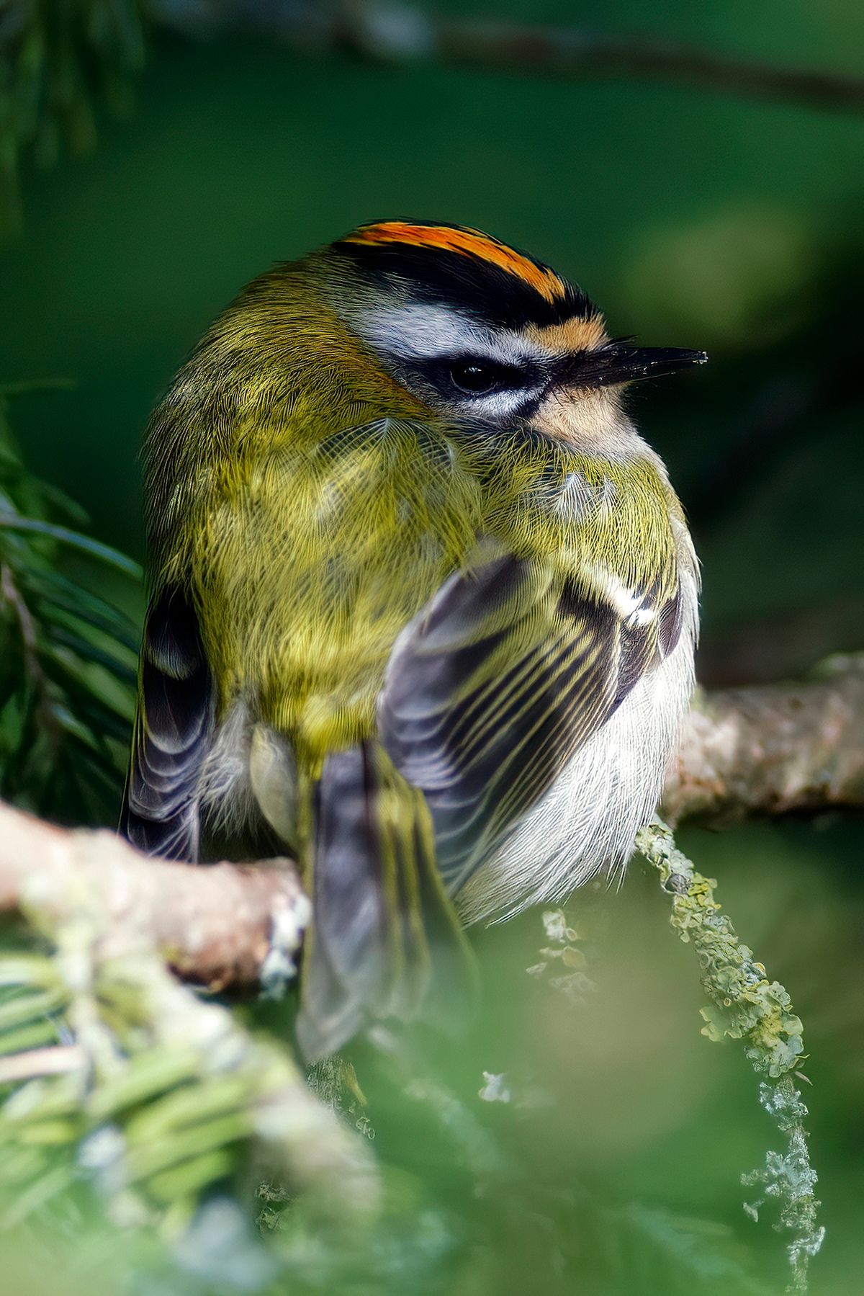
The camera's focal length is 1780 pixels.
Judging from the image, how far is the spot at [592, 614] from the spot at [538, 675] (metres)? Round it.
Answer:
0.01 m
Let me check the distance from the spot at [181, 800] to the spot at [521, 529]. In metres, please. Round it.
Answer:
0.04 m
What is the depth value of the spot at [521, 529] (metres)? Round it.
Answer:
0.16 m
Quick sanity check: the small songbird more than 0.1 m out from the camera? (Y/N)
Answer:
Y
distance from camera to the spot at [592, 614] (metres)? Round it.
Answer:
0.17 m
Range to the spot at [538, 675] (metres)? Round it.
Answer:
0.16 m
